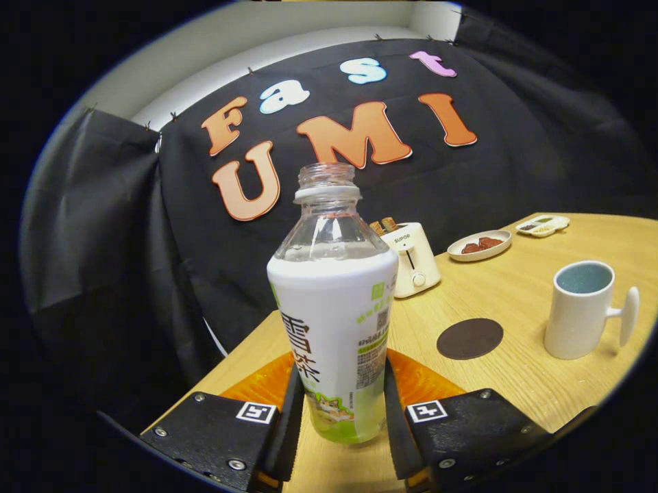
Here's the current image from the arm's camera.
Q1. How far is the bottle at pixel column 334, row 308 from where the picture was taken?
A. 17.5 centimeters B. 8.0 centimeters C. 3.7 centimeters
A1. B. 8.0 centimeters

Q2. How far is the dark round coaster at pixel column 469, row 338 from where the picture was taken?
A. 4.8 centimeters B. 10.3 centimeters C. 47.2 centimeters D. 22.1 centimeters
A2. D. 22.1 centimeters

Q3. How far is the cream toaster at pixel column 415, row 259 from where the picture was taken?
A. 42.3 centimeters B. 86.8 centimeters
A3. A. 42.3 centimeters

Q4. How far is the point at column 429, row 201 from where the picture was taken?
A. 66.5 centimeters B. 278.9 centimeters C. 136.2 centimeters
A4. A. 66.5 centimeters

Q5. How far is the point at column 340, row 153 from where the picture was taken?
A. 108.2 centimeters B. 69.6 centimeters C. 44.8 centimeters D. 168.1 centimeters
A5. B. 69.6 centimeters

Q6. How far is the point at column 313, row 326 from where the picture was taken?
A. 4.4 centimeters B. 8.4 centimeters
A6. B. 8.4 centimeters

